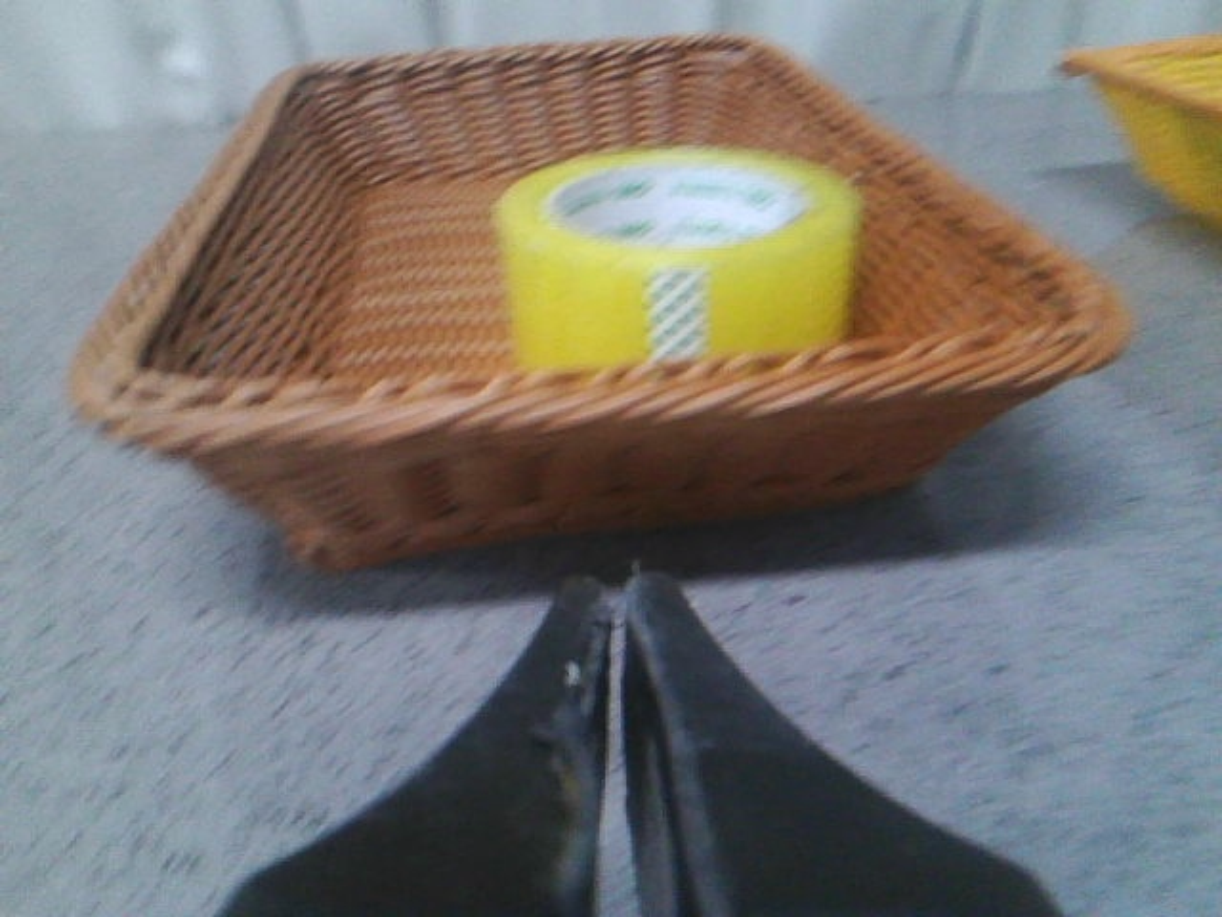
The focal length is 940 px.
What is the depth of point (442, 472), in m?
0.214
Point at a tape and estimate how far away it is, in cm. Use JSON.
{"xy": [676, 253], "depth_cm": 25.3}
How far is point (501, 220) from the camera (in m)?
0.284
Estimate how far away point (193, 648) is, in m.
0.226
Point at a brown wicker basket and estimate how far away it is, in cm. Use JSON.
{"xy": [302, 339], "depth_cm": 30.9}
